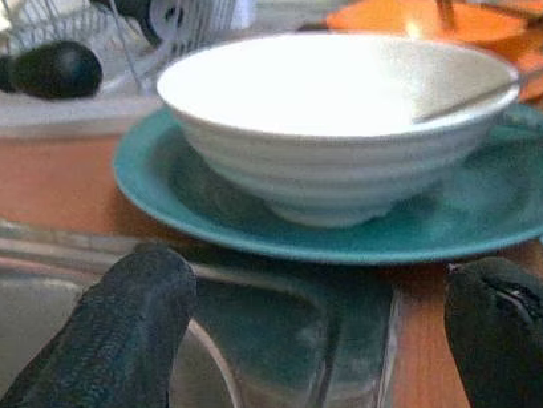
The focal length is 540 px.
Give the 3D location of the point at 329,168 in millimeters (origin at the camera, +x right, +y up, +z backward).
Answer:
(21, 12, -194)

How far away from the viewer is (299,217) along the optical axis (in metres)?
0.238

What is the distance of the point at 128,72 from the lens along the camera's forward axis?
43.4 centimetres

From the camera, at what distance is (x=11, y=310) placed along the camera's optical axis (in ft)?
0.848

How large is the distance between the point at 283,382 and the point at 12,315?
15.6cm

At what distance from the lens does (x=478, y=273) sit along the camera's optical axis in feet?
0.298

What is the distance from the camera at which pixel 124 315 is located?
0.073 meters

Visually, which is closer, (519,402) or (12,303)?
(519,402)

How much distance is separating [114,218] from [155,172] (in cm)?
4.1

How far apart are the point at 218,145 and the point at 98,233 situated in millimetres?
105

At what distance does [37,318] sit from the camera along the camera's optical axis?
0.254 metres

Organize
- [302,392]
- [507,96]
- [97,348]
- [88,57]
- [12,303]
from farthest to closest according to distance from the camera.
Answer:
[88,57] > [12,303] > [507,96] > [302,392] > [97,348]

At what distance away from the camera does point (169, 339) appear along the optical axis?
0.283ft

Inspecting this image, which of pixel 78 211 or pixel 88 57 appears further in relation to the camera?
pixel 88 57

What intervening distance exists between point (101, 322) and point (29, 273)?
19.8 centimetres

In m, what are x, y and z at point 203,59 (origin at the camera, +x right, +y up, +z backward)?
(-0.036, 0.076, -0.289)

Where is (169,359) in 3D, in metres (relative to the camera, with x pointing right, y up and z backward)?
(-0.017, -0.025, -0.087)

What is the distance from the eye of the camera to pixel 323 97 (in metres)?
0.313

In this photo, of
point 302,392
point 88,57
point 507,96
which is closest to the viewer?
point 302,392

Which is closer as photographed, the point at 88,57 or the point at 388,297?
the point at 388,297

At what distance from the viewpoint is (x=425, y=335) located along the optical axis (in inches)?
7.65

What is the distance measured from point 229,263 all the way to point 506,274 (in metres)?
0.154
